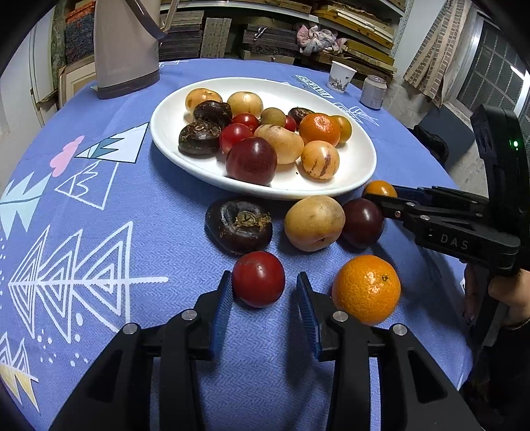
Cropping in from just one edge, from which edge, top or bottom, would the orange mandarin seen at (x=366, y=289) survive longer than the yellow-brown fruit seen at (x=313, y=222)?
[A] bottom
[B] top
-> B
To drag a cursor across this photo from the dark purple plum to the black-brown fruit seen at (x=238, y=226), which way would you move the mouse, right or left?
[A] right
[B] left
-> B
Suppose a depth-based mist overlay is applied to the picture. Which of the paper cup or the yellow-brown fruit seen at (x=313, y=222) would be hidden more by the mist?
[A] the yellow-brown fruit
[B] the paper cup
-> B
Viewed in portrait after an anticlockwise quarter-turn, does the orange-yellow tomato seen at (x=380, y=188) lie toward the bottom or top?
[A] bottom
[B] top
-> B
From the camera's view, is the claim 'the paper cup is not right of the black-brown fruit seen at (x=238, y=226)' mistaken?
[A] yes
[B] no
-> A
Suppose a robot drags the dark purple plum a little to the left. Relative to the image, is that away from the centre or toward the centre?
[A] toward the centre
[B] away from the centre
-> A
